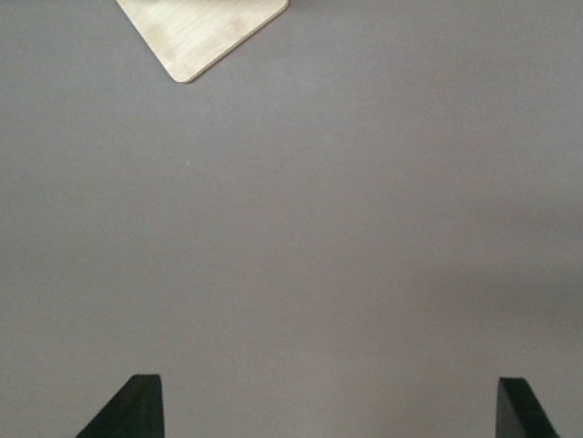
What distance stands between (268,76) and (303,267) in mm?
223

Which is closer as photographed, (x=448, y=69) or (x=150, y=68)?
(x=448, y=69)

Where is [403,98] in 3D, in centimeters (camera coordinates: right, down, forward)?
(12.6, -13.5, 62.2)

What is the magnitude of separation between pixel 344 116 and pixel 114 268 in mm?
331

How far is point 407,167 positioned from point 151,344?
0.377 meters

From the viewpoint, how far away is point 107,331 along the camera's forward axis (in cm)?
73.0

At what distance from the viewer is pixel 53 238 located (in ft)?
2.374

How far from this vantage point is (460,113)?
2.009ft

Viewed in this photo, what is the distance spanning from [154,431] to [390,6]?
1.828 feet

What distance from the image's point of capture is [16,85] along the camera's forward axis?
2.303ft

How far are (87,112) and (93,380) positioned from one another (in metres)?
0.328

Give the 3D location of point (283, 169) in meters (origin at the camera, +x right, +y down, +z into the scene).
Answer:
(-0.007, -0.058, 0.659)

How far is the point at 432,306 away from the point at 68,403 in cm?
46.9

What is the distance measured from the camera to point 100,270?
719mm

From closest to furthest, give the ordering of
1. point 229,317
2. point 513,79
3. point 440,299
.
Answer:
point 513,79
point 440,299
point 229,317

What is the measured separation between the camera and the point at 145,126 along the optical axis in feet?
2.234

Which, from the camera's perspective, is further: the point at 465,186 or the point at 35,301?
the point at 35,301

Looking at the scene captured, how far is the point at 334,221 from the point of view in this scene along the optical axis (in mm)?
657

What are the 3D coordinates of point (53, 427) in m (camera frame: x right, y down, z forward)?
(-0.294, 0.260, 0.764)

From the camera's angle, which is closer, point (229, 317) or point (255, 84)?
point (255, 84)

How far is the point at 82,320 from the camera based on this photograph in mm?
733

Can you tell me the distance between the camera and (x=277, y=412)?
0.707 m

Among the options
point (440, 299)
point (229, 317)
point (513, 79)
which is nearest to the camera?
point (513, 79)
